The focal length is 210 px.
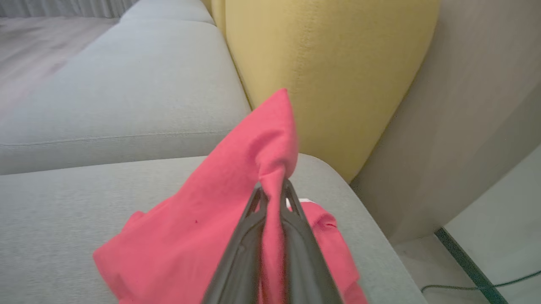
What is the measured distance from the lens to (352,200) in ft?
1.101

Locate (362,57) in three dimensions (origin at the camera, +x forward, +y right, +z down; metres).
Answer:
(0.372, 0.165, -0.202)

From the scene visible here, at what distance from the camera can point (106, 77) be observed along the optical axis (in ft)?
1.762

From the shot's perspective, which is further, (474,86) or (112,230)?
(474,86)

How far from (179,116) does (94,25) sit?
2.972 metres

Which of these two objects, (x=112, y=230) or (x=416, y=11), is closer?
(x=112, y=230)

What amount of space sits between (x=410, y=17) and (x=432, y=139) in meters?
0.244

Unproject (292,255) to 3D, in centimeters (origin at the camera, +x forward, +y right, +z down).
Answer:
(6.4, 0.7, 2.7)

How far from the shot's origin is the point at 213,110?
0.501 meters

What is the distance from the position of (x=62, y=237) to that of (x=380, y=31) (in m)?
0.537

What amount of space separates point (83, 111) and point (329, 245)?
553mm

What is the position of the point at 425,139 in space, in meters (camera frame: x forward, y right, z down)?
(0.454, 0.343, -0.065)

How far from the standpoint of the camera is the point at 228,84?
24.19 inches

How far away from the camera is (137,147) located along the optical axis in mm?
424

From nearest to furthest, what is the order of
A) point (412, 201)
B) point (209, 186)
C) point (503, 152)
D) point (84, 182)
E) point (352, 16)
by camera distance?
point (209, 186)
point (84, 182)
point (352, 16)
point (503, 152)
point (412, 201)

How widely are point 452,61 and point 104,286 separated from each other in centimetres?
62.7

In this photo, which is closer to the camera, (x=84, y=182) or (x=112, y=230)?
(x=112, y=230)

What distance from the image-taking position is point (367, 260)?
25.3 cm

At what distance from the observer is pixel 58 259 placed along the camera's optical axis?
200mm

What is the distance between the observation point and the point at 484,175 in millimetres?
456

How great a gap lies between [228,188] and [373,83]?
1.355 feet

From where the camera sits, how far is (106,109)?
445 mm

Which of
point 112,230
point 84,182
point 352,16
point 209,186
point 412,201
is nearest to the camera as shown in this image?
point 209,186
